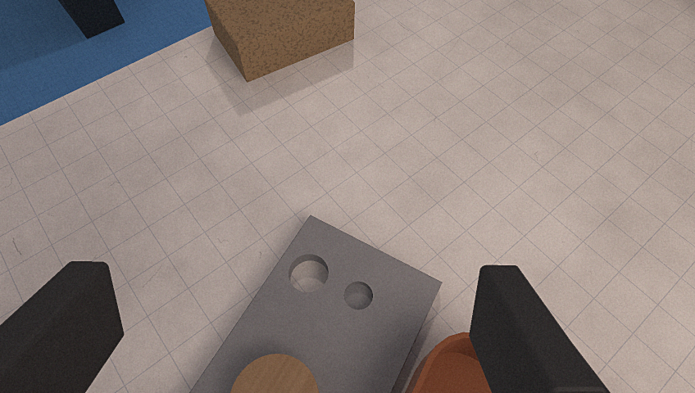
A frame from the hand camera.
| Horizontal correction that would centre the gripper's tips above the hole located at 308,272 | 4.1 cm |
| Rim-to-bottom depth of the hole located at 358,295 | 0.4 cm |
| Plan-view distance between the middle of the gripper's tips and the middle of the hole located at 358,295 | 3.5 cm |
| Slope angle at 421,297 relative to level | 0° |
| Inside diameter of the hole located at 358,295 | 1.4 cm |
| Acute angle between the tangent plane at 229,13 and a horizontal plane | 0° |
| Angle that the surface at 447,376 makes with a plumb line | 90° |
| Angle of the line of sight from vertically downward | 30° |
